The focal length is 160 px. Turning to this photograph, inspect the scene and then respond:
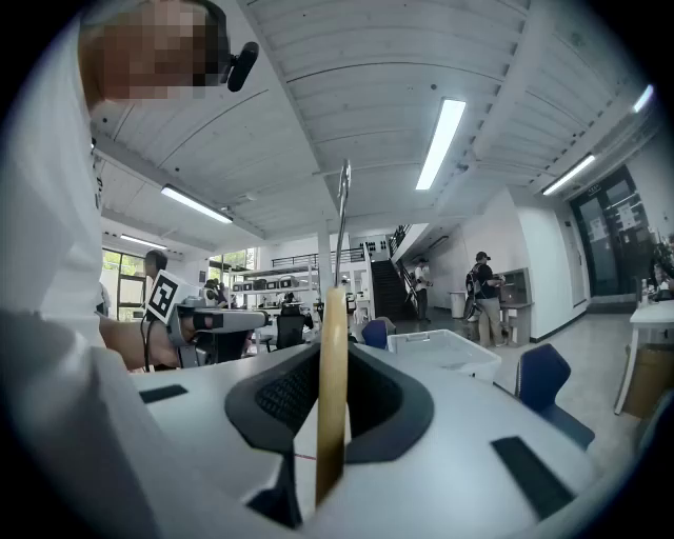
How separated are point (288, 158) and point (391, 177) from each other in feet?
4.878

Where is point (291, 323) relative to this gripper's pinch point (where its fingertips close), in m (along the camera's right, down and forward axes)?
(-0.784, 0.926, 2.425)

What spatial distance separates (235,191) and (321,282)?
7.396ft

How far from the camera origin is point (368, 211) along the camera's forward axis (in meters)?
3.157

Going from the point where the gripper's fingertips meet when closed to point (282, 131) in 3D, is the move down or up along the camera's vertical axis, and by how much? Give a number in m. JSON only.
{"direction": "up", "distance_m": 1.430}

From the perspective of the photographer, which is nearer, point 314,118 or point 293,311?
point 314,118

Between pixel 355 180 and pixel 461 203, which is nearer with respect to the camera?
pixel 355 180

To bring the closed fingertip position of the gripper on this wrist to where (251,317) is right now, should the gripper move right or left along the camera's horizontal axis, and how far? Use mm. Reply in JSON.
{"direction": "left", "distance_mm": 119}

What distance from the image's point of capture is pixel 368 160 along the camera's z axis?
5.950ft

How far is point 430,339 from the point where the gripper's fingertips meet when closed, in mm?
1175

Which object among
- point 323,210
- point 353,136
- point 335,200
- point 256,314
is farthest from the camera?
point 323,210

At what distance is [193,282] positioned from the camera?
4.723 meters

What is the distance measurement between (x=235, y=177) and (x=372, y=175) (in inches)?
76.07

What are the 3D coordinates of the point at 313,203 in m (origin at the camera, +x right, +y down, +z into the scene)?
(-0.449, -1.127, 2.750)

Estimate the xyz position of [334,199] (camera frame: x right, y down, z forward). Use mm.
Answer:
(-63, -1113, 2545)

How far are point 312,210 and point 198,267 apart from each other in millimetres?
5465

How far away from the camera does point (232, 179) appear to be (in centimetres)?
181.2

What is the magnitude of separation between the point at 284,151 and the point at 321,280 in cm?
234.3

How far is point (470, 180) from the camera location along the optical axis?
2.005 meters

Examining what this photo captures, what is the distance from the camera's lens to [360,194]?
2560 millimetres

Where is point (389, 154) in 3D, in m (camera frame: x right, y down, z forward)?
(0.638, -1.398, 1.698)

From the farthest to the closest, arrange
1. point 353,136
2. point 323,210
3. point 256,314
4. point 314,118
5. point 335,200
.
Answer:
1. point 323,210
2. point 335,200
3. point 353,136
4. point 314,118
5. point 256,314

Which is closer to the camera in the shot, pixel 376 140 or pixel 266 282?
pixel 376 140

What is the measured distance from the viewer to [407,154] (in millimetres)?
1676

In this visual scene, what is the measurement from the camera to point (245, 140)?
1.301 meters

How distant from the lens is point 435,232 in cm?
439.4

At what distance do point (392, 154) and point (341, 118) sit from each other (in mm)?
796
